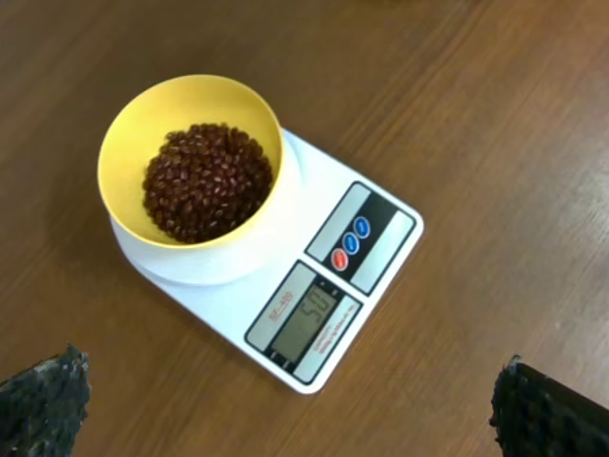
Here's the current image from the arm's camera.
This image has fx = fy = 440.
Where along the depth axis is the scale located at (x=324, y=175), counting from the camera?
~33.3 cm
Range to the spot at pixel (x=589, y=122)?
~35.6 cm
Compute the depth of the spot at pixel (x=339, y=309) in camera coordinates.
~30.8 cm
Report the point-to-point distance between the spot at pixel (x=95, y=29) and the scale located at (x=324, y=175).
~28.1 cm
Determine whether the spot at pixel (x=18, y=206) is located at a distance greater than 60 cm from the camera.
no
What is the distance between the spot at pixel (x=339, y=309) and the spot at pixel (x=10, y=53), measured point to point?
~40.1 cm
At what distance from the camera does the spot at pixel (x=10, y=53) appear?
~42.0 cm
